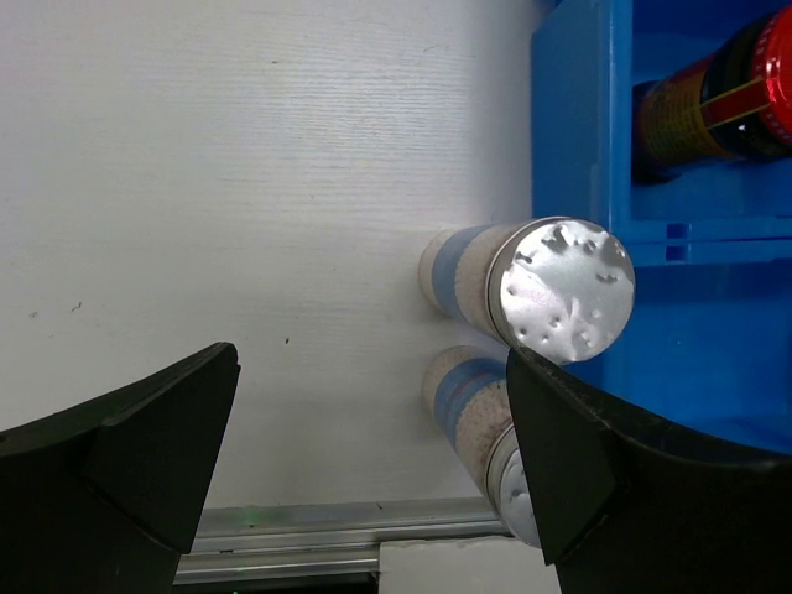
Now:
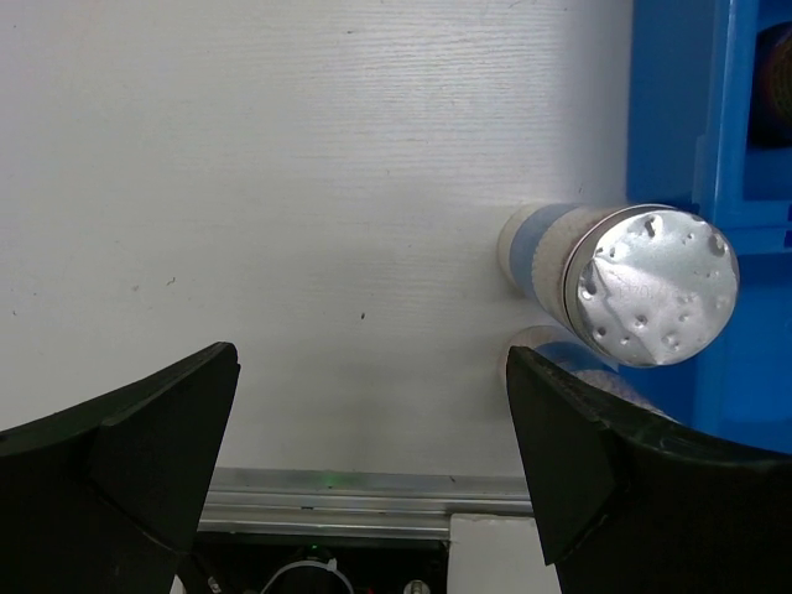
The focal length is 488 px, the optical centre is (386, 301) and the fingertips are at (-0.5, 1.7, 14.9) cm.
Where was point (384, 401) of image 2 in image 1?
[310, 428]
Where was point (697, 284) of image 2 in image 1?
[601, 286]
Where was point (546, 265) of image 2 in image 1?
[468, 277]
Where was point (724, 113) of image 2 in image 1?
[613, 143]
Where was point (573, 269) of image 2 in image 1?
[495, 275]
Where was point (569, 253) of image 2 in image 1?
[491, 261]
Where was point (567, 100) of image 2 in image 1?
[478, 136]
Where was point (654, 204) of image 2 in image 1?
[562, 217]
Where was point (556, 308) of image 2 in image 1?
[479, 316]
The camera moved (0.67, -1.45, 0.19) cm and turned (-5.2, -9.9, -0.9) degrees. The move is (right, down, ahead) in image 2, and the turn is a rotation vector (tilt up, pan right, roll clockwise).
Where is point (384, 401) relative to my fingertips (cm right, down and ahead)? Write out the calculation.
Match in image 1: (310, 428)
Lens distortion: small
With the camera's turn undone = (310, 428) rotated by (5.2, 9.9, 0.9) degrees = (394, 380)
Parallax in y = 380 - 401 = -21 px
Pixels from centre = 380 - 301 = 79 px
Depth = (focal length * move down - pixels from centre * move ahead) / parallax = (488 * (-1.45) - 79 * 0.19) / (-21) = (-707.6 - 15.01) / (-21) = -722.61 / (-21) = 34.4 cm
Right of the camera = (x - centre x) * depth / focal length = (384 - 386) * 34.4 / 488 = -0.1 cm
Down from the camera = (y - centre y) * depth / focal length = (401 - 301) * 34.4 / 488 = 7.0 cm
Offset = (right, down, depth) - fingertips = (-0.1, 7.0, 34.4) - (-0.5, 1.7, 14.9) = (0.4, 5.3, 19.5) cm
Between the fingers? no
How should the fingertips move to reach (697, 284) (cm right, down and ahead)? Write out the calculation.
Match in image 1: (601, 286)
Lens distortion: small
With the camera's turn undone = (601, 286) rotated by (5.2, 9.9, 0.9) degrees = (714, 242)
Parallax in y = 242 - 284 = -42 px
Pixels from centre = 242 - 301 = -59 px
Depth = (focal length * move down - pixels from centre * move ahead) / parallax = (488 * (-1.45) - (-59) * 0.19) / (-42) = (-707.6 - (-11.21)) / (-42) = -696.39 / (-42) = 16.6 cm
Right of the camera = (x - centre x) * depth / focal length = (697 - 386) * 16.6 / 488 = 10.6 cm
Down from the camera = (y - centre y) * depth / focal length = (284 - 301) * 16.6 / 488 = -0.6 cm
Offset = (right, down, depth) - fingertips = (10.6, -0.6, 16.6) - (-0.5, 1.7, 14.9) = (11.1, -2.3, 1.7) cm
Between the fingers? no
